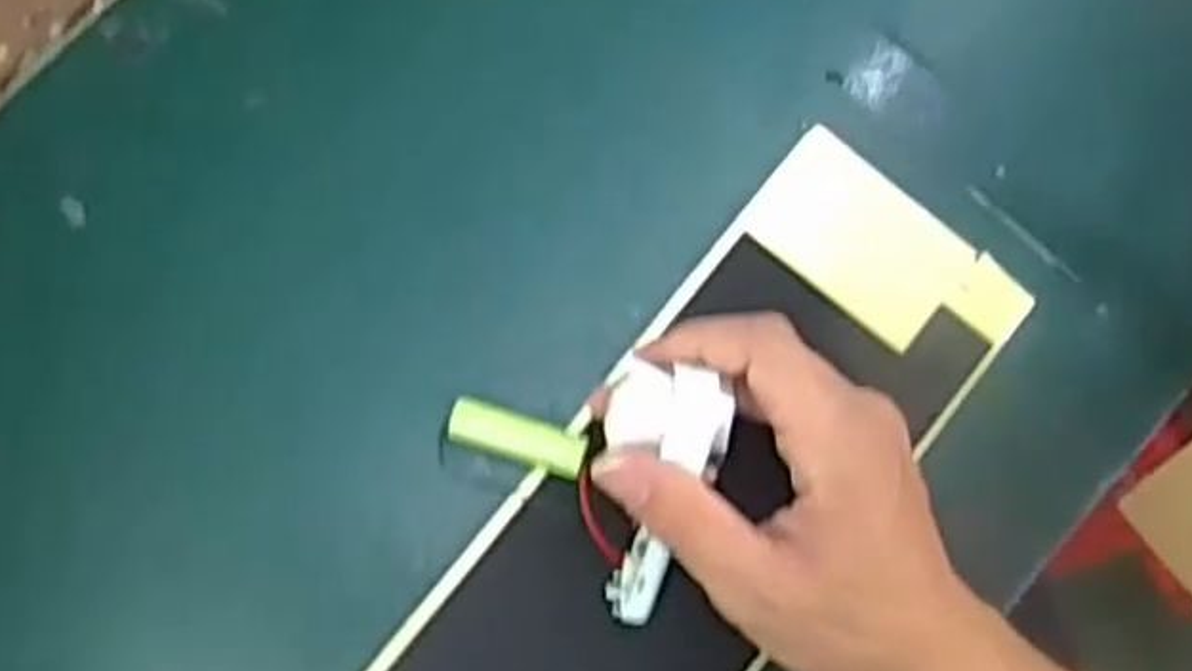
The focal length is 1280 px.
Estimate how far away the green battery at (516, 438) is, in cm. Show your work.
Opposite edges: (447, 416), (586, 462)
Actual span ~ 5.3 cm
Span in pixels = sqrt((586 - 447)**2 + (462 - 416)**2) = 146 px
Distance = focal length * actual span / span in pixels = 1280 * 5.3 / 146 = 46.5 cm
